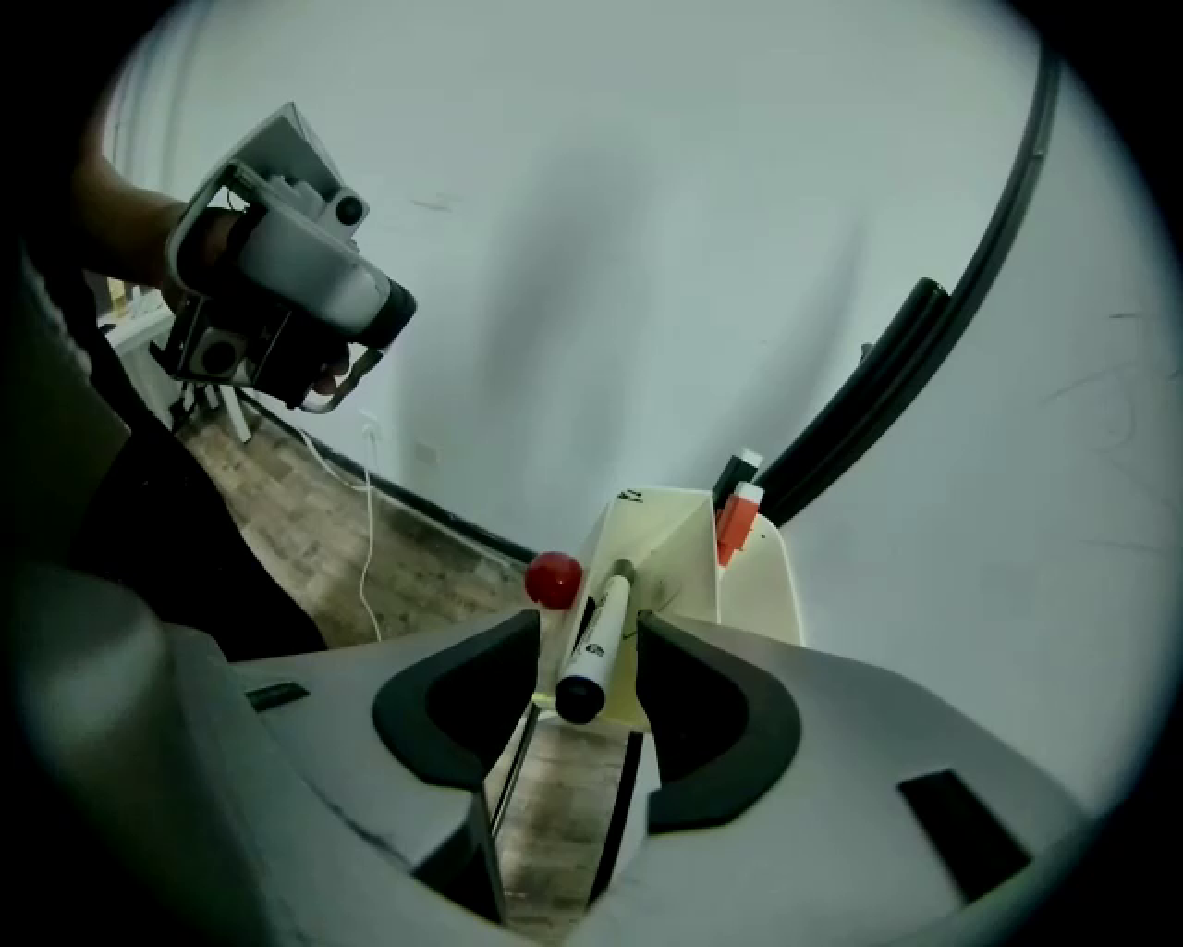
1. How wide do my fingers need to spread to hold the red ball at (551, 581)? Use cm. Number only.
2.8
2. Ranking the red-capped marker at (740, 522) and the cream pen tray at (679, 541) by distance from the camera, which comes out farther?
cream pen tray
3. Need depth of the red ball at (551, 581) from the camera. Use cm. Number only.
13.2
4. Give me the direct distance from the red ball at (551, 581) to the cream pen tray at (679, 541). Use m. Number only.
0.077
